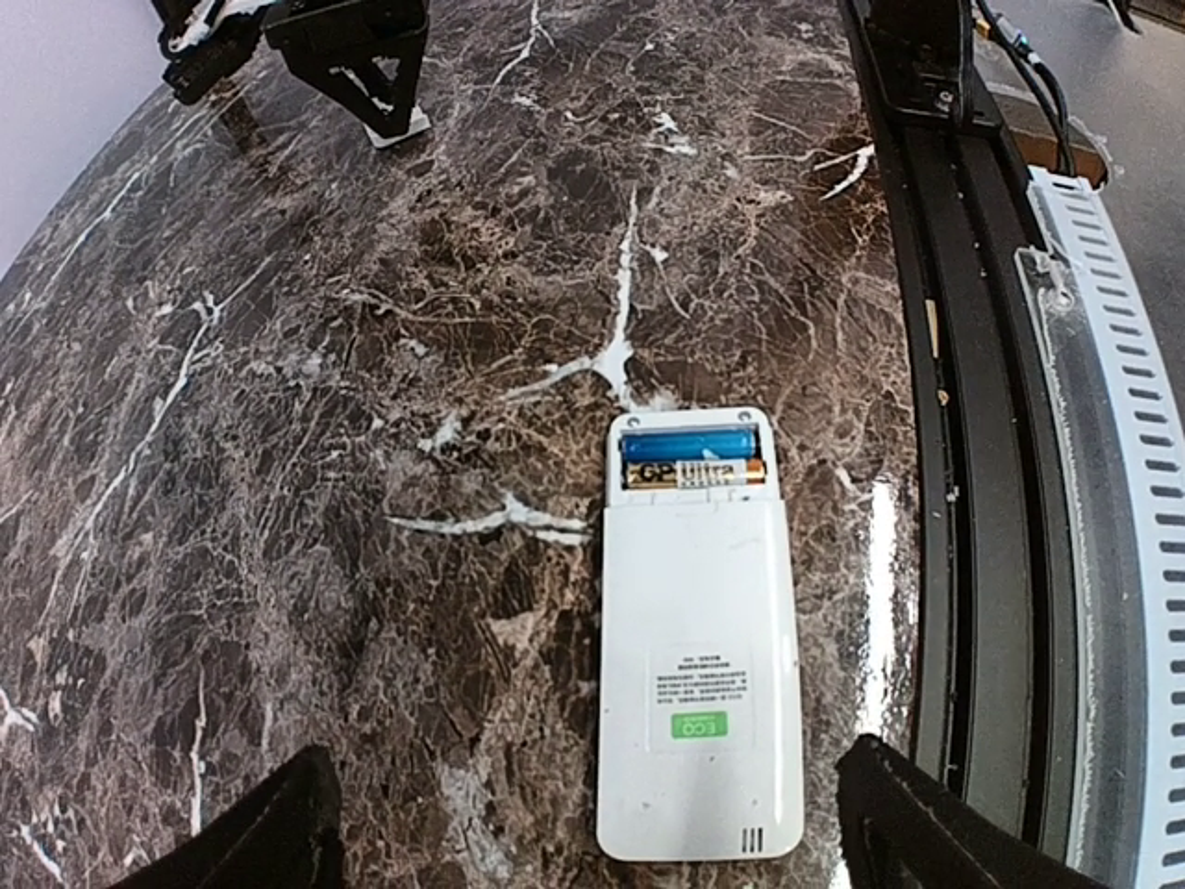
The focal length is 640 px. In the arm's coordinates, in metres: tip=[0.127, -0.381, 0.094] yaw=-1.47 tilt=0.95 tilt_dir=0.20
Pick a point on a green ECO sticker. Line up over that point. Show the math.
Green ECO sticker: pixel (689, 726)
Where the gripper would land: (626, 781)
Offset right in the image ≈ 0.017 m
Offset up in the image ≈ 0.014 m
Image right, in the arm's axes = (cos(yaw), sin(yaw)) = (cos(-1.47), sin(-1.47)) = (0.101, -0.995)
Image up, in the arm's axes = (-sin(yaw), cos(yaw)) = (0.995, 0.101)
Move = offset right × image right + offset up × image up = 0.017 × (0.101, -0.995) + 0.014 × (0.995, 0.101) = (0.016, -0.016) m
Goal = tip + move = (0.127, -0.381) + (0.016, -0.016) = (0.143, -0.397) m
Length of the move = √(0.016² + (-0.016)²) = 0.023 m
Lined up to begin with (within 0.02 m)? 0.023 ≥ 0.02, so no
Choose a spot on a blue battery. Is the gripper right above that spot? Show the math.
Blue battery: pixel (734, 443)
Where the gripper would land: (626, 781)
Offset right in the image ≈ 0.037 m
Offset up in the image ≈ 0.098 m
Image right, in the arm's axes = (cos(yaw), sin(yaw)) = (cos(-1.47), sin(-1.47)) = (0.101, -0.995)
Image up, in the arm's axes = (-sin(yaw), cos(yaw)) = (0.995, 0.101)
Move = offset right × image right + offset up × image up = 0.037 × (0.101, -0.995) + 0.098 × (0.995, 0.101) = (0.101, -0.027) m
Goal = tip + move = (0.127, -0.381) + (0.101, -0.027) = (0.228, -0.408) m
Length of the move = √(0.101² + (-0.027)²) = 0.105 m
Lined up (within 0.02 m)? 0.105 ≥ 0.02, so no
